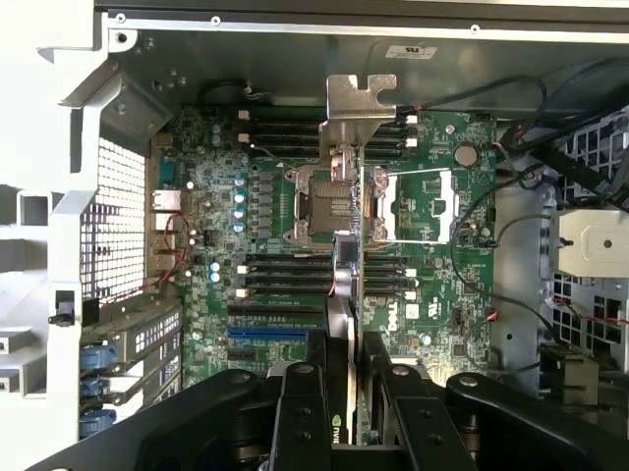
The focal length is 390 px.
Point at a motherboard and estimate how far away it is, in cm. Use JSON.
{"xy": [250, 185], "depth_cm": 34.9}
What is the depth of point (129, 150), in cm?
28.4
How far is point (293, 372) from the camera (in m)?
0.11
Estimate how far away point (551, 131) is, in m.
0.35
